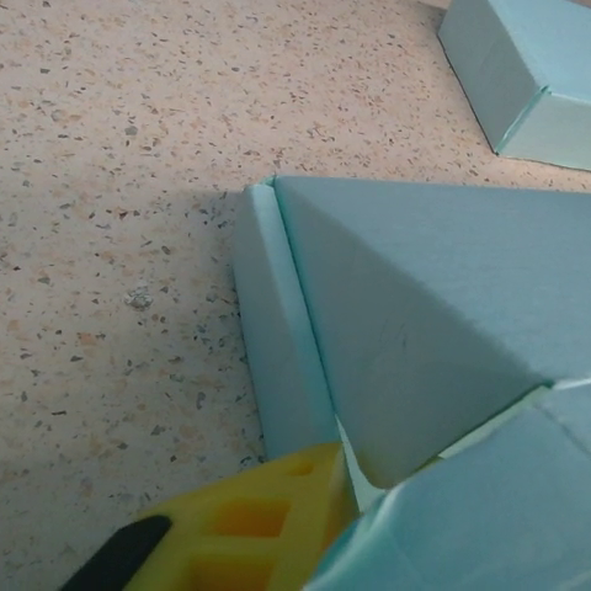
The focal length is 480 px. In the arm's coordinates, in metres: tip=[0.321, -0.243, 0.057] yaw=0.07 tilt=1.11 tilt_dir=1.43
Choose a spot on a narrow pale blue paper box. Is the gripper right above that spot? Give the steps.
Narrow pale blue paper box: at (571, 85)
Going straight down, the gripper lands at: (363, 470)
Error right in the image ≈ 0.110 m
Error up in the image ≈ 0.193 m
Image right, in the arm's axes = (cos(yaw), sin(yaw)) = (cos(0.07), sin(0.07)) = (0.998, 0.070)
Image up, in the arm's axes = (-sin(yaw), cos(yaw)) = (-0.070, 0.998)
Move = error right × image right + error up × image up = 0.110 × (0.998, 0.070) + 0.193 × (-0.070, 0.998) = (0.096, 0.200) m
Goal = tip + move = (0.321, -0.243) + (0.096, 0.200) = (0.417, -0.043) m
Distance to move = √(0.096² + 0.200²) = 0.222 m
Lined up (within 0.02 m)? 0.222 ≥ 0.02, so no
